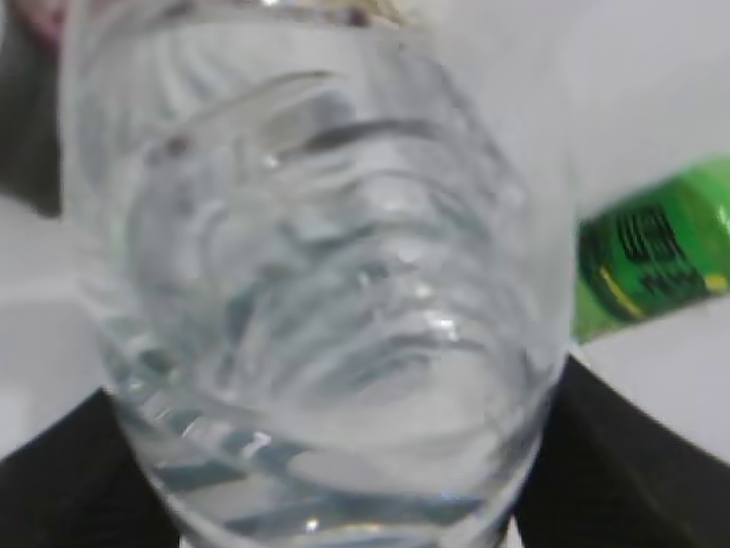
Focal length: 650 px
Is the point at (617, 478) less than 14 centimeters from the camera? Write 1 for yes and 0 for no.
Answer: 1
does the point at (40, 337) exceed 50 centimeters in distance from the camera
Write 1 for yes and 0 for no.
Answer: 0
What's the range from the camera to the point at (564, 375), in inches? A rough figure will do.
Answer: Its depth is about 4 inches.
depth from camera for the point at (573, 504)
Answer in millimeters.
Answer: Approximately 84 millimeters.
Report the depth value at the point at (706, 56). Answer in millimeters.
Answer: The depth is 366 millimeters.
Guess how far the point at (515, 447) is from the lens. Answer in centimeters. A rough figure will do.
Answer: Somewhere near 11 centimeters.
